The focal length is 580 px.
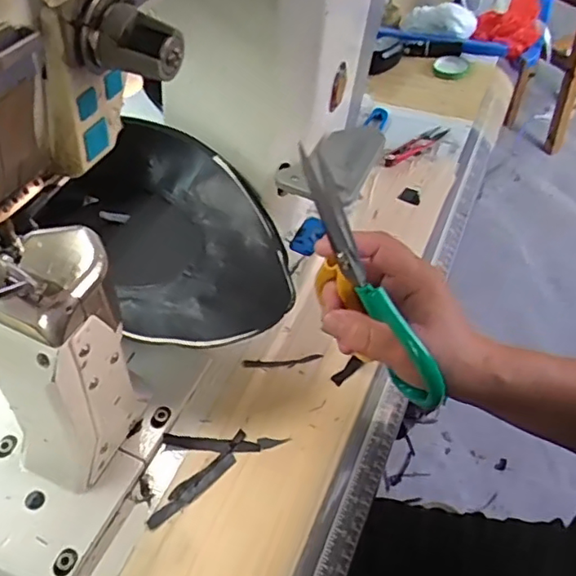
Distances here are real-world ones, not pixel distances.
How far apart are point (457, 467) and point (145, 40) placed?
43.08 inches

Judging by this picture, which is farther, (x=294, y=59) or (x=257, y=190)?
(x=257, y=190)

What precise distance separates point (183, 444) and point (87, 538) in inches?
3.47

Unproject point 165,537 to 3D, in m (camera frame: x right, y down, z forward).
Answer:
(-0.082, 0.167, 0.387)

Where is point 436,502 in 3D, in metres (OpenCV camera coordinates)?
(0.283, 0.410, 1.107)

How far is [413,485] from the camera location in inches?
45.40

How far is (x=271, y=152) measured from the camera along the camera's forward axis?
1.635ft

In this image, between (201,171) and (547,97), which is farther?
(547,97)

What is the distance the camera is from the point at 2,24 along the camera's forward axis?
17.7 cm

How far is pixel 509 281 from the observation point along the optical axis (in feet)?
5.027

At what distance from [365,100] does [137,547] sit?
54.9 centimetres

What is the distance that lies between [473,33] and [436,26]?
0.052m

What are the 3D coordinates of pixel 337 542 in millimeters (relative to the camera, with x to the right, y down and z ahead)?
(34, 173, 393)

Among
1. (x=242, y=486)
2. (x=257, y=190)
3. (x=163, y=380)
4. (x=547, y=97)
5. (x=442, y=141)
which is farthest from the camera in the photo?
(x=547, y=97)

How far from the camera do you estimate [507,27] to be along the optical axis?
0.774 metres

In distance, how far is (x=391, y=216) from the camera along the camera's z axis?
59.6 centimetres

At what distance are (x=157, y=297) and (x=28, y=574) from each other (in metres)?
0.194

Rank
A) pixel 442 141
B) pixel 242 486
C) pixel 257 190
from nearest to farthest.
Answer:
pixel 242 486
pixel 257 190
pixel 442 141

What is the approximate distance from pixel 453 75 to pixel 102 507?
65.4 cm

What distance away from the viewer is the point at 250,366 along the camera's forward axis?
477 mm

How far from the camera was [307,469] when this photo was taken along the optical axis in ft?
1.364

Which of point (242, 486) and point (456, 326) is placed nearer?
point (456, 326)

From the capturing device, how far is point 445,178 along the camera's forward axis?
0.615 metres
